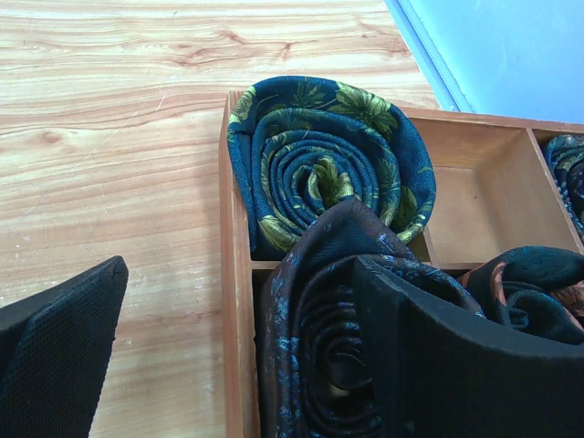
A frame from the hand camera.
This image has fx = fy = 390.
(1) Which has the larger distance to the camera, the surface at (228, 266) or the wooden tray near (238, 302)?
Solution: The surface at (228, 266).
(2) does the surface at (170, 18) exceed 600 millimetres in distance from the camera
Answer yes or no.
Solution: no
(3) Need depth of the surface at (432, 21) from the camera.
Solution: The depth is 398 millimetres.
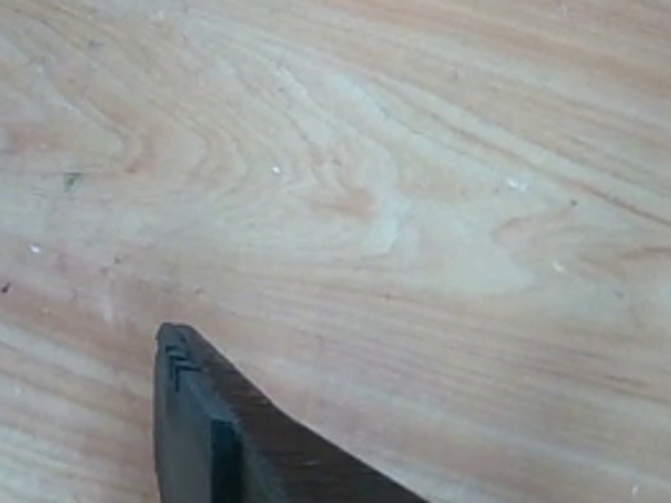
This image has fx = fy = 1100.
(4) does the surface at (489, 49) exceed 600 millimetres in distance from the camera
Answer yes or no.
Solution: no
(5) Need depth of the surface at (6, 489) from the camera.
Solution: The depth is 232 millimetres.
